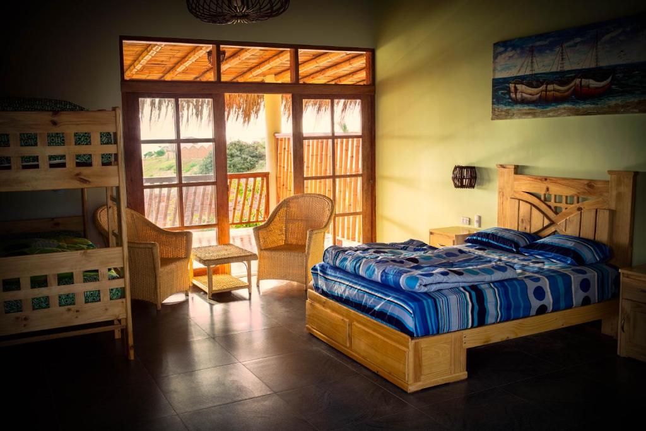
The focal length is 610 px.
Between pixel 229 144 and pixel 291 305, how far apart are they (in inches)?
228

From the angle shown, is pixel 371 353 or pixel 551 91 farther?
pixel 551 91

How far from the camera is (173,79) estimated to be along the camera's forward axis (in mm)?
6020

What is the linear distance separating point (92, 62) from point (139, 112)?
2.00ft

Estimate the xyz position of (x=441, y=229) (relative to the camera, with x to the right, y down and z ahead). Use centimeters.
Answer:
(113, 13, 588)

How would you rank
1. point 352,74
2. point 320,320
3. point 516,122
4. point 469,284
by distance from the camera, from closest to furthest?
1. point 469,284
2. point 320,320
3. point 516,122
4. point 352,74

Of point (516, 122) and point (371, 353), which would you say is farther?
point (516, 122)

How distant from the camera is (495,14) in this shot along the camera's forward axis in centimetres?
545

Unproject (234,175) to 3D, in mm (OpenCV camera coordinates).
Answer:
(-1180, -529, 8172)

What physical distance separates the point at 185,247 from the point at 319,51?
2.69 m

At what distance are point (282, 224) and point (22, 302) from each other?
9.71 ft

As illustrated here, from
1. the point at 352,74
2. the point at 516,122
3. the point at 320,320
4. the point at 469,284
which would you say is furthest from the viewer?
the point at 352,74

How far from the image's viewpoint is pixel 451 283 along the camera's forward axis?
3732 mm

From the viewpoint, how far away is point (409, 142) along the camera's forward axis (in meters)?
6.61

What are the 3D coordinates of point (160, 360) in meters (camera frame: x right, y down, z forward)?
(-1.10, 0.99, 4.18)

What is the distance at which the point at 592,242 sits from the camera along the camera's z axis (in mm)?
4547

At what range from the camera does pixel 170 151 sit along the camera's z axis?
20.1 ft

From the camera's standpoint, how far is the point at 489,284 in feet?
12.6

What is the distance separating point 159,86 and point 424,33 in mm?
2712

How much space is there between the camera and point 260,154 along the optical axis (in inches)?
437

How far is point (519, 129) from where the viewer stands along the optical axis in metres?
5.30

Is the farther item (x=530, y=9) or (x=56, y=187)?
(x=530, y=9)

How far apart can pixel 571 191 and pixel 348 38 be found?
3186 mm
